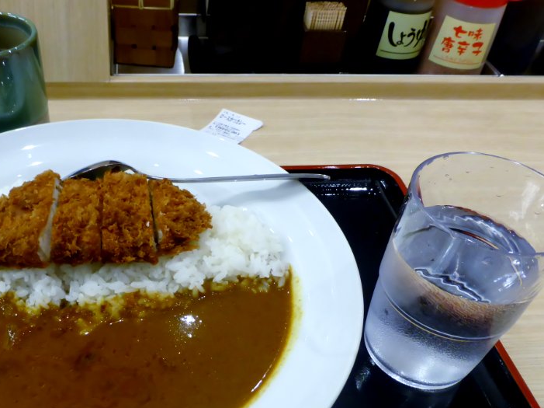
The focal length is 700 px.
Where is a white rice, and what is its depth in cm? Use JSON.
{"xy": [106, 281], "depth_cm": 39.1}
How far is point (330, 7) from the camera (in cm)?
52.7
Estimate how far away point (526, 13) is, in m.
0.540
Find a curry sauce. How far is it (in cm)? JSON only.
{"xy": [95, 374], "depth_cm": 34.5}
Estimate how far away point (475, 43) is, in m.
0.524
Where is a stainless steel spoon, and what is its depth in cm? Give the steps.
Location: (116, 165)
Opposite edges: (64, 176), (327, 179)
Size in pixels = √((327 - 64)² + (179 - 176)²) = 263 px
Actual size ≈ 16.1 cm
Distance from the camera = focal length × actual size / size in pixels = 700 × 16.1 / 263 = 42.9 cm
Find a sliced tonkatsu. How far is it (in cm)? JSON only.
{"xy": [82, 221], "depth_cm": 38.1}
